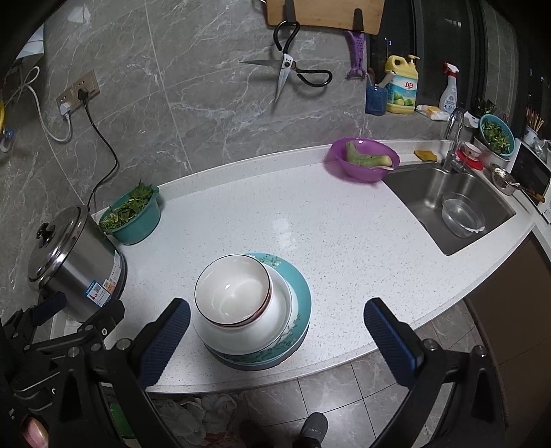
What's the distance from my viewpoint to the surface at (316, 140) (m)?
It's roughly 0.620 m from the lens.
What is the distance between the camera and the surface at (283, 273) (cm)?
It's 36.3 cm away.
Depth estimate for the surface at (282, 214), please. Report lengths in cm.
That's 53.4 cm.
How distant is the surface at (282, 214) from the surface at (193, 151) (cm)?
Around 33.0 cm, point to point.
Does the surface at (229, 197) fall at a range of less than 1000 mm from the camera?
Yes
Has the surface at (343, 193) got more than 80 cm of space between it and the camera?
No
